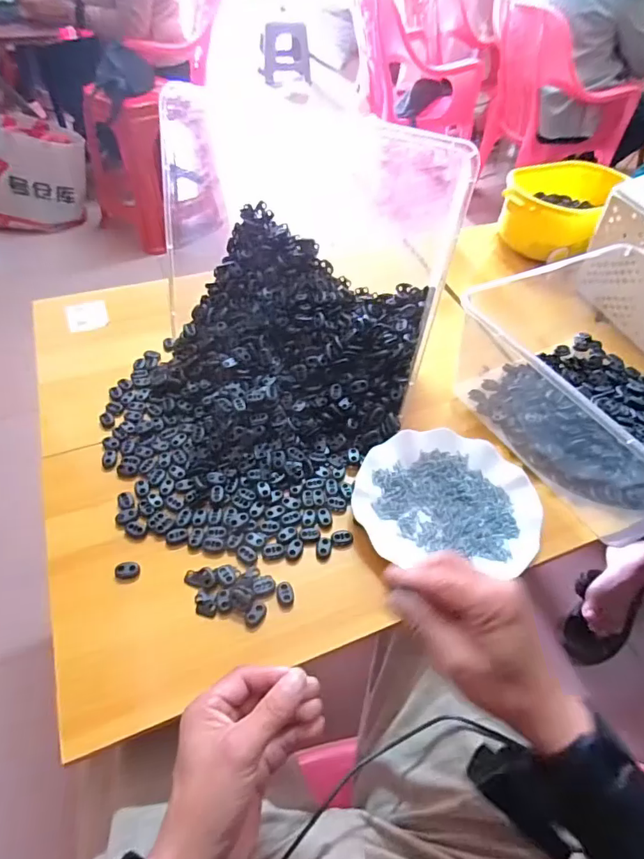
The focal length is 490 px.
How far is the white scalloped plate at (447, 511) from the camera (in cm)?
51.2
